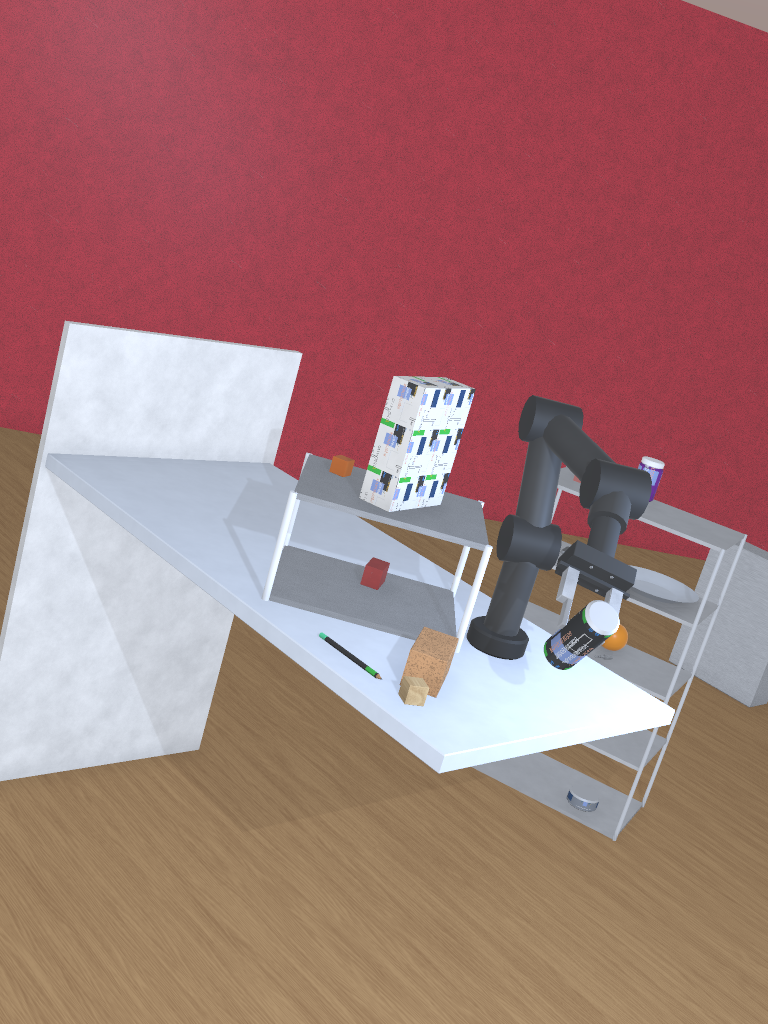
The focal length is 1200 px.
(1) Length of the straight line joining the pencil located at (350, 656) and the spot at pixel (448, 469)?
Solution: About 1.4 feet
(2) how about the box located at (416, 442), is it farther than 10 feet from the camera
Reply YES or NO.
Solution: NO
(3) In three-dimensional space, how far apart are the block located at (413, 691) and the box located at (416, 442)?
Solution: About 1.4 feet
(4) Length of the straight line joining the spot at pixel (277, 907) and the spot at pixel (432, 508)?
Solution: About 3.2 feet
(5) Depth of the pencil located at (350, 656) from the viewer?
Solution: About 6.0 feet
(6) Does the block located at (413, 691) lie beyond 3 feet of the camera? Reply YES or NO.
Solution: YES
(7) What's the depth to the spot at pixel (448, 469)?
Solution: About 6.8 feet
